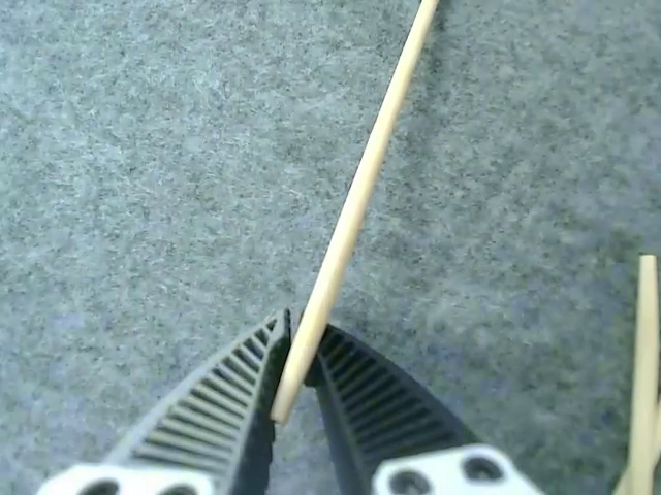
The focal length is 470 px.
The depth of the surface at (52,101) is 18 centimeters.
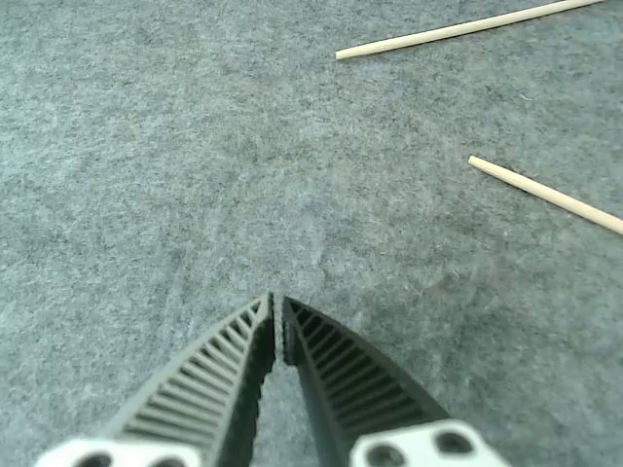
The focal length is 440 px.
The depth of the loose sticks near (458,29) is 27 centimeters.
